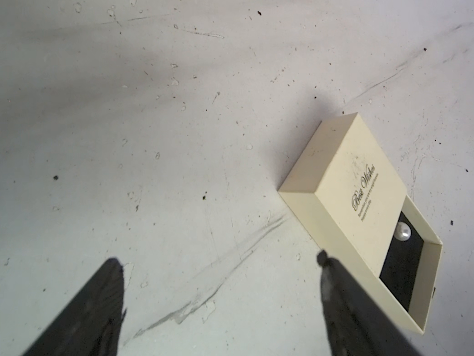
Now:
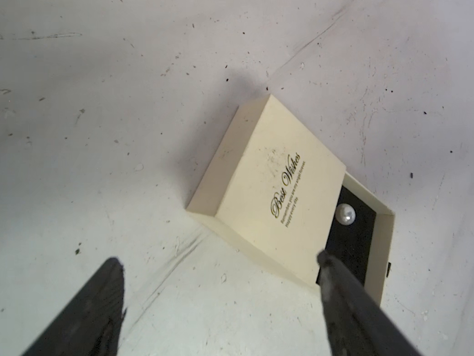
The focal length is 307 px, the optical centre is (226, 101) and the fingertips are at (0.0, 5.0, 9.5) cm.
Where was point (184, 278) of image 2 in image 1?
[271, 246]
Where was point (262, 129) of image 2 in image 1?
[350, 137]
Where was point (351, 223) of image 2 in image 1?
[406, 240]
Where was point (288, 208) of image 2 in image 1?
[364, 207]
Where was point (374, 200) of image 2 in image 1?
[426, 227]
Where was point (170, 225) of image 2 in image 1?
[265, 200]
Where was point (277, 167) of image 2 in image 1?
[358, 170]
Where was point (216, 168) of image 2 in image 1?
[306, 162]
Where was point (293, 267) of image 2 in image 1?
[365, 256]
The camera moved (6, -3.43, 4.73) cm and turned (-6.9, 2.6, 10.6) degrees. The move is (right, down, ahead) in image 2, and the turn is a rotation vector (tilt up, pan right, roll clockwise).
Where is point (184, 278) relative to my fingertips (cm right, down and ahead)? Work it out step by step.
Match in image 1: (271, 246)
Lens distortion: small
Without the rotation = (271, 246) rotated by (6.9, -2.6, -10.6) degrees = (276, 194)
Parallax in x = 276 - 184 = 92 px
Pixels from centre = 276 - 226 = 50 px
Depth = (focal length × move right - pixels from centre × move ahead) / parallax = (307 × 6 - 50 × 4.73) / 92 = (1842 - 236.5) / 92 = 1605.5 / 92 = 17.5 cm
Right of the camera ≈ -2.4 cm
Down from the camera ≈ 9.5 cm
Offset = (right, down, depth) - fingertips = (-2.4, 9.5, 17.5) - (0.0, 5.0, 9.5) = (-2.4, 4.5, 8.0) cm
Between the fingers? no
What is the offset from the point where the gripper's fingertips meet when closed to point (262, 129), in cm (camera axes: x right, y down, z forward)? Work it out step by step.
Match in image 1: (350, 137)
Lens distortion: small
Without the rotation = (350, 137) rotated by (6.9, -2.6, -10.6) degrees = (335, 78)
Parallax in x = 335 - 262 = 73 px
Pixels from centre = 335 - 226 = 109 px
Depth = (focal length × move right - pixels from centre × move ahead) / parallax = (307 × 6 - 109 × 4.73) / 73 = (1842 - 515.57) / 73 = 1326.43 / 73 = 18.2 cm
Right of the camera ≈ 2.1 cm
Down from the camera ≈ 1.5 cm
Offset = (right, down, depth) - fingertips = (2.1, 1.5, 18.2) - (0.0, 5.0, 9.5) = (2.1, -3.5, 8.7) cm
Between the fingers? no
